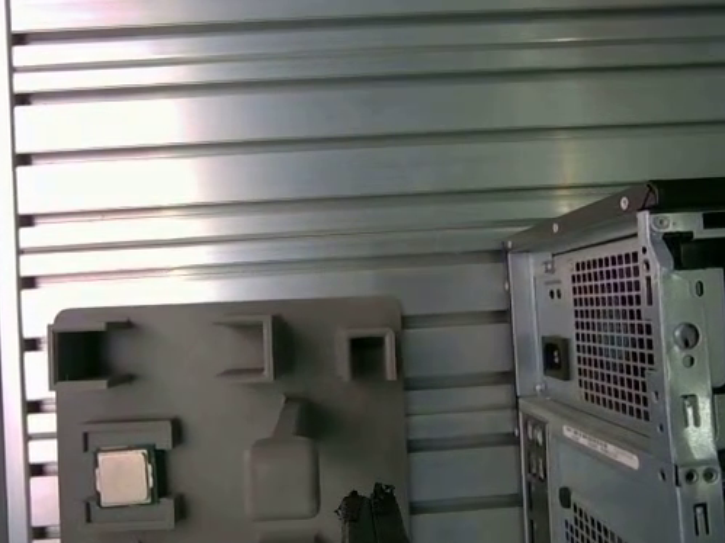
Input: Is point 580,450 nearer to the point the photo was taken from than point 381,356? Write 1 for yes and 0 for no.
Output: 1
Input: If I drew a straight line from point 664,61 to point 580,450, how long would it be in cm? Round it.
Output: 28
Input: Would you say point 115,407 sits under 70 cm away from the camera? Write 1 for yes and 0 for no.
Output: 1
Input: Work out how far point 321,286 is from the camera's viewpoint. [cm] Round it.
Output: 37
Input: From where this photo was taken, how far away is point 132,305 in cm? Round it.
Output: 36
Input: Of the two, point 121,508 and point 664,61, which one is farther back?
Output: point 664,61
